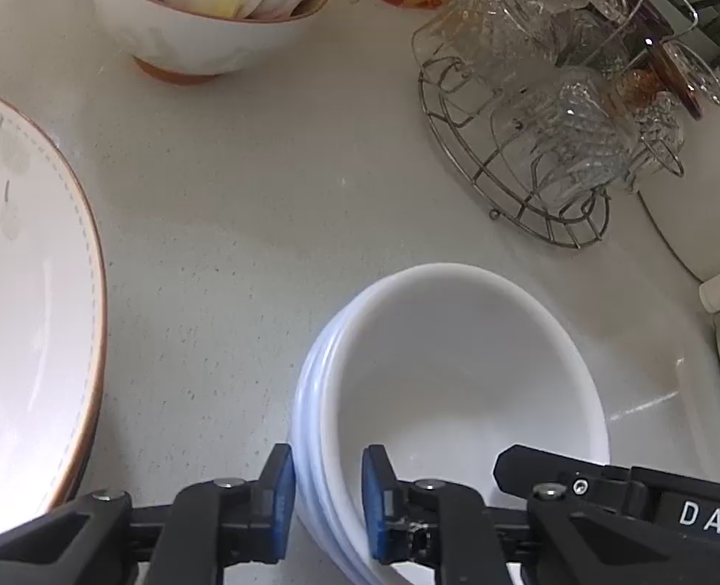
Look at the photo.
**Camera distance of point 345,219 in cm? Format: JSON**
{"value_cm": 26.0}

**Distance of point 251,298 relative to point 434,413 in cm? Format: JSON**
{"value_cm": 8.5}

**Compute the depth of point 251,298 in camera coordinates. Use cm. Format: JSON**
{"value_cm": 21.9}

